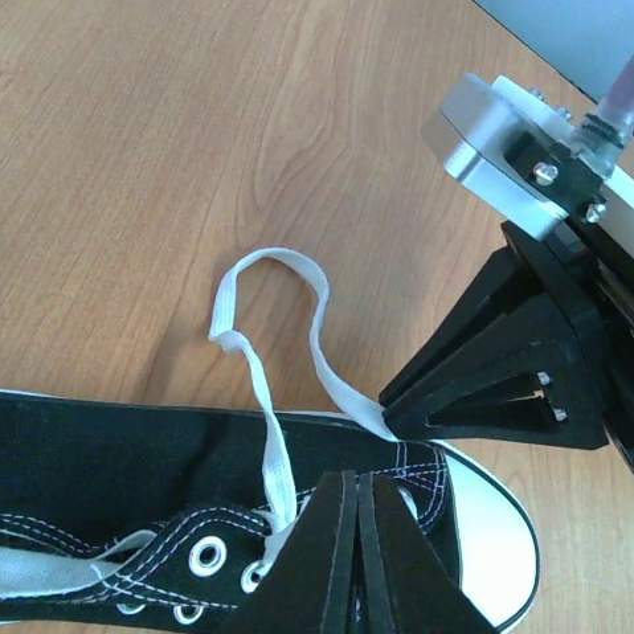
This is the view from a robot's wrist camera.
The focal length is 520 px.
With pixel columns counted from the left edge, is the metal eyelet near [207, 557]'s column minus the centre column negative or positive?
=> Negative
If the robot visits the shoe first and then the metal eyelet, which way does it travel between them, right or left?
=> Right
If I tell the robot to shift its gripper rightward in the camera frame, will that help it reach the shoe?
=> No
